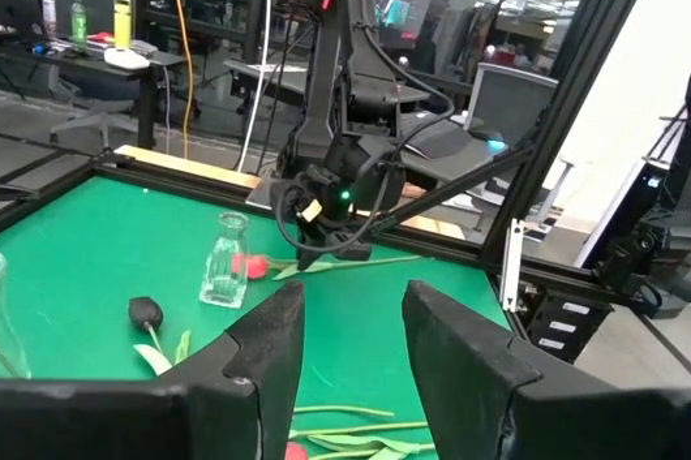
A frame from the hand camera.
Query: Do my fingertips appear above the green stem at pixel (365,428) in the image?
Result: Yes.
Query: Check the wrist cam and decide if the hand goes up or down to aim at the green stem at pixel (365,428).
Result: The gripper should go down.
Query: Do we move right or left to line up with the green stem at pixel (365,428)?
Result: Right, no doubt.
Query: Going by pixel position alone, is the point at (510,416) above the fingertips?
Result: No.
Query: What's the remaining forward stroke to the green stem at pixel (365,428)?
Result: That'd be 216 mm.
